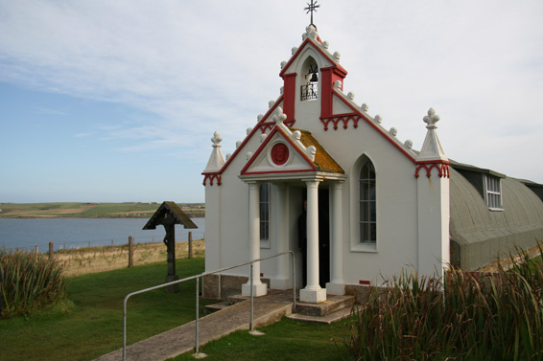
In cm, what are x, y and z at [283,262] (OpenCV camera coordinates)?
(34, 230, 1350)

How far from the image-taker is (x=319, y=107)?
44.2 feet

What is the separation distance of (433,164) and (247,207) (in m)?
5.54

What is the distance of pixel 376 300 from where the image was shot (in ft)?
21.6

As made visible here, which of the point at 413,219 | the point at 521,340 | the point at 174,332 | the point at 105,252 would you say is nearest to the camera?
the point at 521,340

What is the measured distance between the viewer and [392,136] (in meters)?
12.2

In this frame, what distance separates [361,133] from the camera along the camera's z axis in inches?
501

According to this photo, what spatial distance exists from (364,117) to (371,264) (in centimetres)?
383

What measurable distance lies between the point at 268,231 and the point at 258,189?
1.99 metres

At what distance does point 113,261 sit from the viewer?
86.4ft

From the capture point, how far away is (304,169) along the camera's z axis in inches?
460

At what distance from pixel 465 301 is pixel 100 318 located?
346 inches

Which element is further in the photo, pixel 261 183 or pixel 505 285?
pixel 261 183

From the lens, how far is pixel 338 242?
12582 mm

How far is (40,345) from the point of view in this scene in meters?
9.39

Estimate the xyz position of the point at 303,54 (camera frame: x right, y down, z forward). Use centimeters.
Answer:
(91, -360, 1375)

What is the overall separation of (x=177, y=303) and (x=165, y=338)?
5200mm

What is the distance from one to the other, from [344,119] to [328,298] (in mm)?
4722

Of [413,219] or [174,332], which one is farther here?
[413,219]

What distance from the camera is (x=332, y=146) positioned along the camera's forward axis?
13142 millimetres

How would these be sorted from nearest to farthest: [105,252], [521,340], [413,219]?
1. [521,340]
2. [413,219]
3. [105,252]

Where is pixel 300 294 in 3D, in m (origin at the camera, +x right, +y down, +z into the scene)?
(0.69, 2.70, 11.45)
